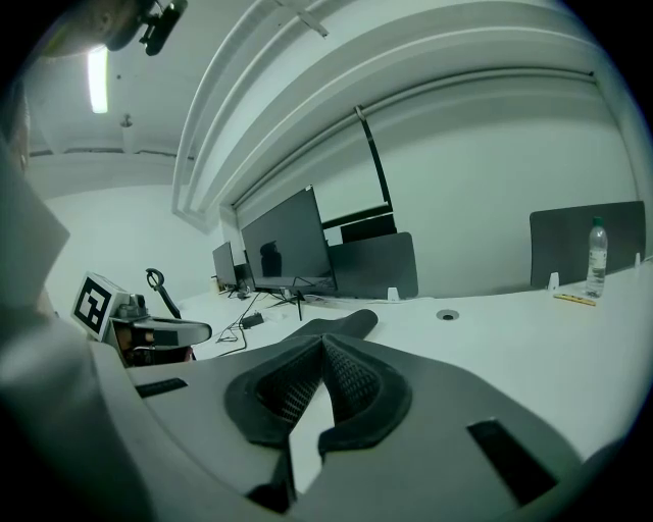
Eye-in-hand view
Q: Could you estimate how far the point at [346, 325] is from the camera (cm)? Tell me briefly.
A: Roughly 38.3 centimeters.
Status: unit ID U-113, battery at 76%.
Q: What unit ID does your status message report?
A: My unit ID is U-113.
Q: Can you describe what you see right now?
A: A gripper with dark textured fingers is in front of a white desk with monitors, cables, dark divider panels and a clear bottle with a green cap, in a white-walled room.
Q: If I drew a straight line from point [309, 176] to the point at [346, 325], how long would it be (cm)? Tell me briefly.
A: My estimate is 102.6 centimeters.
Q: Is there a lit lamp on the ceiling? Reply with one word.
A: Yes
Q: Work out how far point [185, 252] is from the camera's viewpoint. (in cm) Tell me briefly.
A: The depth is 182.9 centimeters.
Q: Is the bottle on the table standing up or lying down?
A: standing upright
